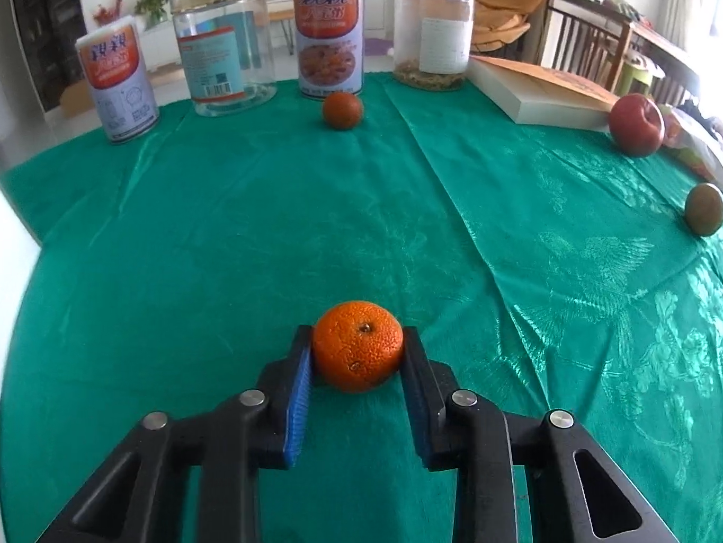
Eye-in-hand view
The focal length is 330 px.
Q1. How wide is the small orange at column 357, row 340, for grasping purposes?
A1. The breadth of the small orange at column 357, row 340 is about 3.1 cm.

